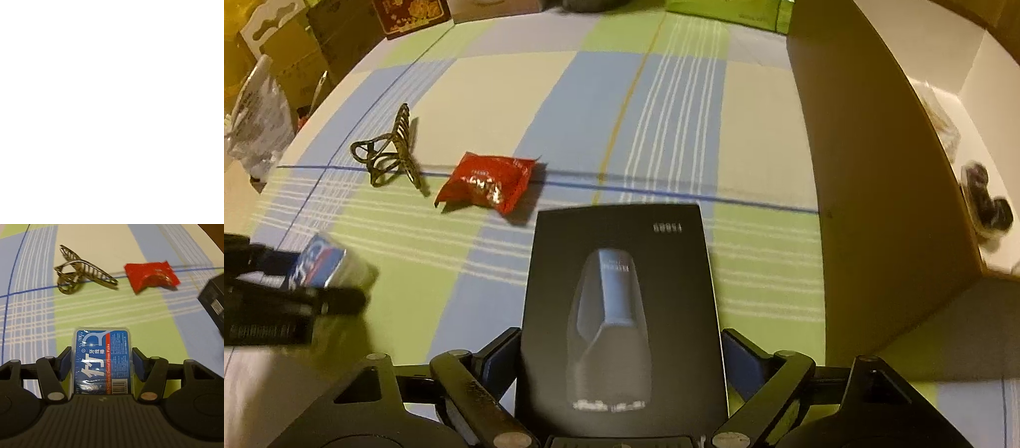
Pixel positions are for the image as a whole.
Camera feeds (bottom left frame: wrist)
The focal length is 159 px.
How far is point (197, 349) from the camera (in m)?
0.170
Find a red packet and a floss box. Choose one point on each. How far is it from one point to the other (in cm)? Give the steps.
Red packet: at (151, 276), depth ≈ 20.1 cm
Floss box: at (102, 357), depth ≈ 13.1 cm
Gap in the image plane ≈ 10.8 cm
Depth gap = 20.1 - 13.1 = 7.0 cm
Total distance = √(gap in the image plane² + depth gap²) = √(10.8² + 7.0²) = 12.9 cm
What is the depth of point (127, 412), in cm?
5.1
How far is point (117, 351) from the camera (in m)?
0.134
